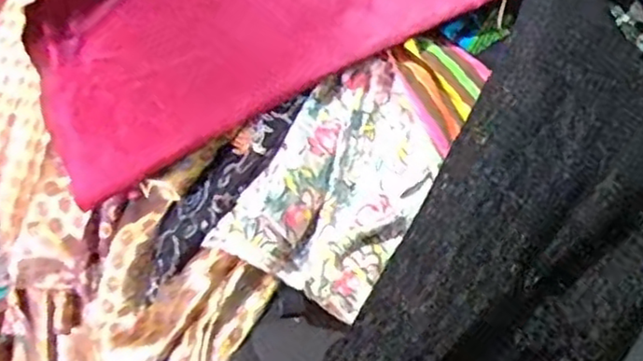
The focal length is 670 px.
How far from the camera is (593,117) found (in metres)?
0.573

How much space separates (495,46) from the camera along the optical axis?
2.162 feet

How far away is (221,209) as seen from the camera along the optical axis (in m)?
0.646

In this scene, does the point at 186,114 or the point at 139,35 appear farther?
the point at 139,35

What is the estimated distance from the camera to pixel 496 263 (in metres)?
0.506

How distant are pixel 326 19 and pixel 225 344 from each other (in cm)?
31.4

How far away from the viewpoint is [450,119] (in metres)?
0.639

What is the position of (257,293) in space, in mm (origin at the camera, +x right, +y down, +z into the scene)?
(-58, 102, 634)

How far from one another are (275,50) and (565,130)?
0.915 ft

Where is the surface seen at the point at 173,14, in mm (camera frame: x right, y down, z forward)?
(-159, -179, 716)

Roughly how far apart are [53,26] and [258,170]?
0.296 meters

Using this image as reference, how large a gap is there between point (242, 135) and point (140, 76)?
0.123 m

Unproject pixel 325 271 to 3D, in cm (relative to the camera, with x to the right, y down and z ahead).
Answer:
(0.4, 8.0, 60.8)

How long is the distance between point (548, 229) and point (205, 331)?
0.318m

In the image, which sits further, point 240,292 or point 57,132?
point 57,132

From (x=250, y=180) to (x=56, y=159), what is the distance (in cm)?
21.3

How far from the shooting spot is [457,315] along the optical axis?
485 millimetres

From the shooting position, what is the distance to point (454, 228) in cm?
51.7

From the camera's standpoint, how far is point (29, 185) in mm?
731

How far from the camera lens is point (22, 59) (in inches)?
30.81
